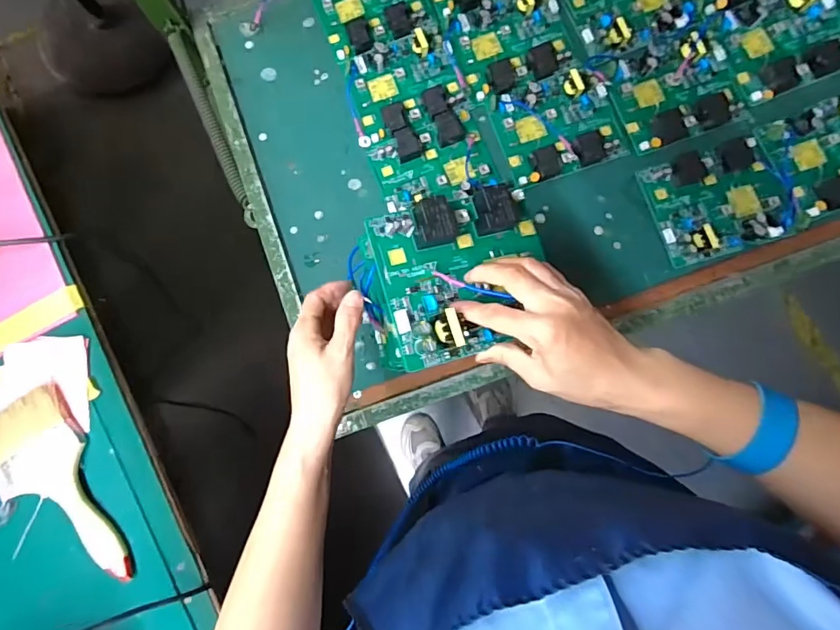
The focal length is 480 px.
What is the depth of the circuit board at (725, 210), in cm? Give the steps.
Edges: (655, 224), (782, 178)
Physical size ≈ 14.4 cm
Size in the image = √((782 − 655)² + (224 − 178)²) = 135 px
Distance from the camera = focal length × physical size ÷ size in the image = 480 × 14.4 ÷ 135 = 51.2 cm
